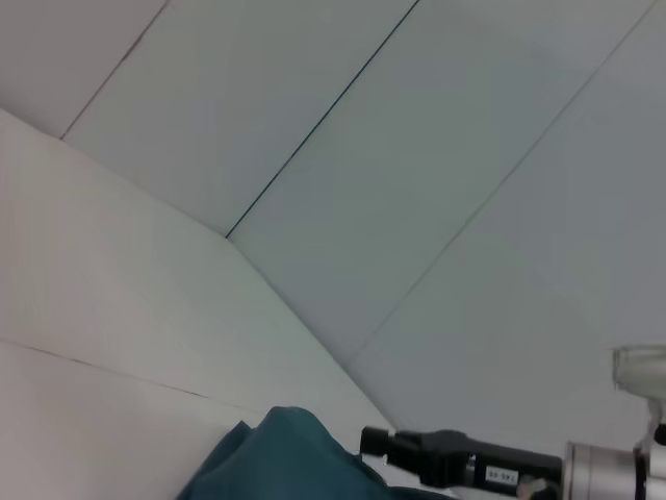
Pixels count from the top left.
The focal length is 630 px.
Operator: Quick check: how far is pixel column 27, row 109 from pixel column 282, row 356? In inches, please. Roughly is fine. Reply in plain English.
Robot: A straight line from pixel column 27, row 109 to pixel column 282, row 356 would be 20 in long.
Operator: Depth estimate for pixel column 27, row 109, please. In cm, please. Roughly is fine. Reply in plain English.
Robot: Pixel column 27, row 109 appears at a camera distance of 90 cm.
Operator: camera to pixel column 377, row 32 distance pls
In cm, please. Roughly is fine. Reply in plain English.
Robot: In this image, the depth of pixel column 377, row 32 is roughly 122 cm.
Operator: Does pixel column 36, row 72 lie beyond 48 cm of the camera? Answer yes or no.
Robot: yes
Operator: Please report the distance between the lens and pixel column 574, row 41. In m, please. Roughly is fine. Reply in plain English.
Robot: The distance from the camera to pixel column 574, row 41 is 1.03 m.
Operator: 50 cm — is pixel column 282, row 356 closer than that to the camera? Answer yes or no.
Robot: no
